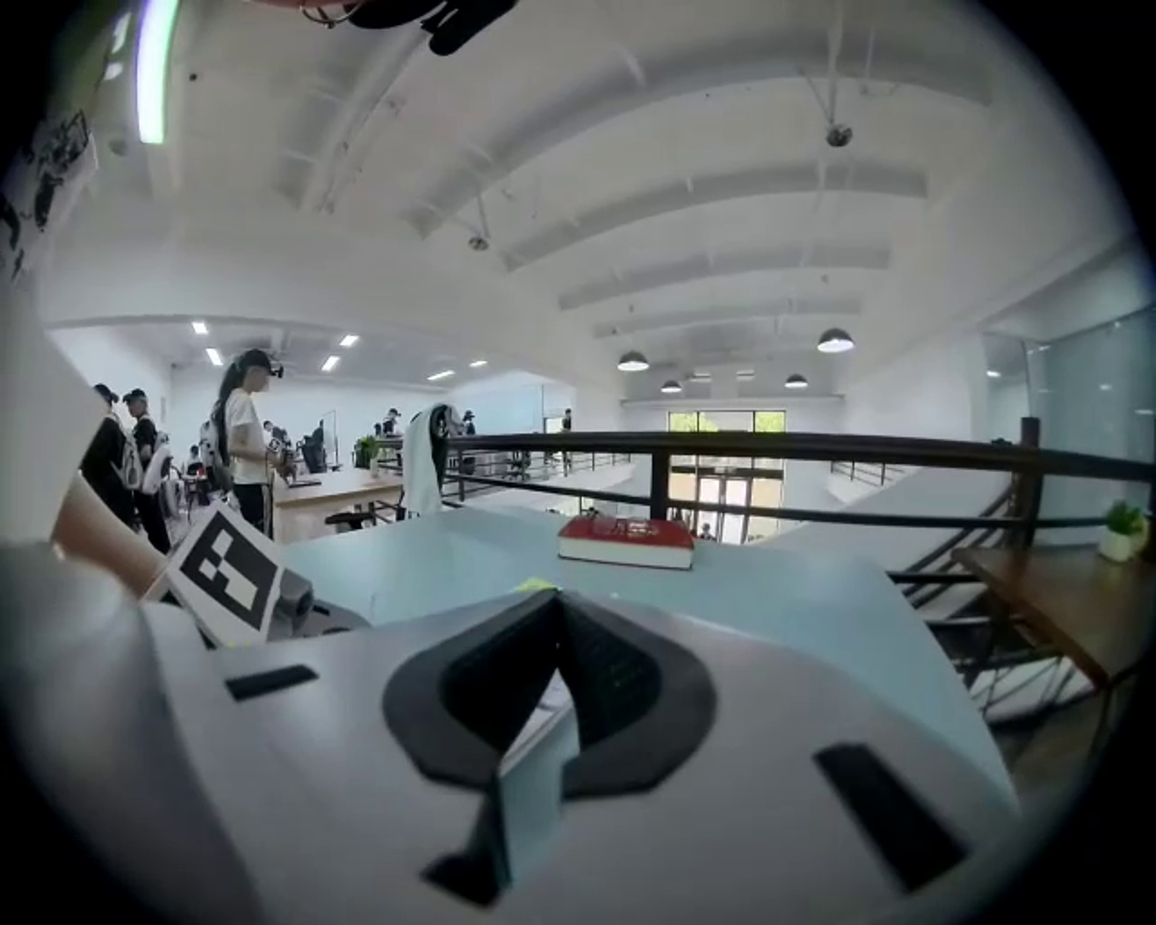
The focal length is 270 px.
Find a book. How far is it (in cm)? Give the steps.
Location: (656, 544)
Edges: (558, 536), (692, 546)
Size in the image = sqrt((692 - 558)**2 + (546 - 536)**2) = 134 px
Physical size ~ 27.0 cm
Distance = focal length * physical size / size in the image = 270 * 27.0 / 134 = 54.4 cm
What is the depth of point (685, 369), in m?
6.135
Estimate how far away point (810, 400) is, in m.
4.989
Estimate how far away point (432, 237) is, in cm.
271.1
